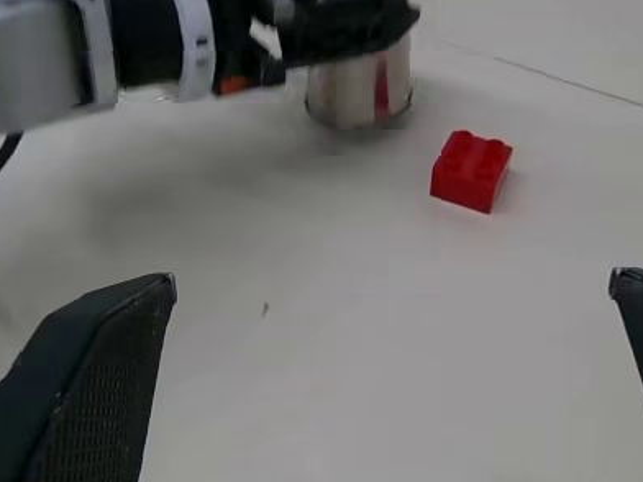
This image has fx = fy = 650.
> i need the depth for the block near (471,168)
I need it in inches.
About 12.0 inches
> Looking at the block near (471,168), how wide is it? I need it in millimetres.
About 33 millimetres
